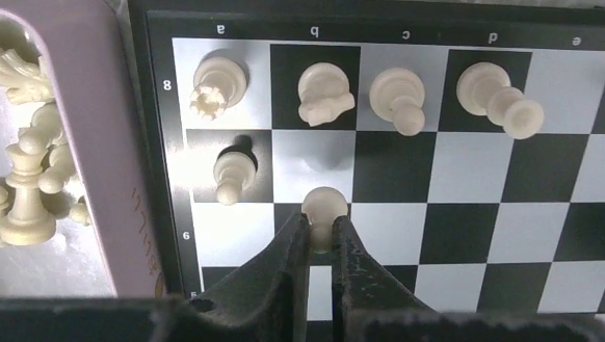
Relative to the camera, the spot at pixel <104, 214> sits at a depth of 0.153 m.
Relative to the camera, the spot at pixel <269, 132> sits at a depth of 0.170 m.
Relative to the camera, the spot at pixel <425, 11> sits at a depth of 0.151 m.
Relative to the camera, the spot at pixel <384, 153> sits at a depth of 0.173 m.
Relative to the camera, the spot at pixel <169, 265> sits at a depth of 0.200 m.
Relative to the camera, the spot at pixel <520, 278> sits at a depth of 0.201 m.
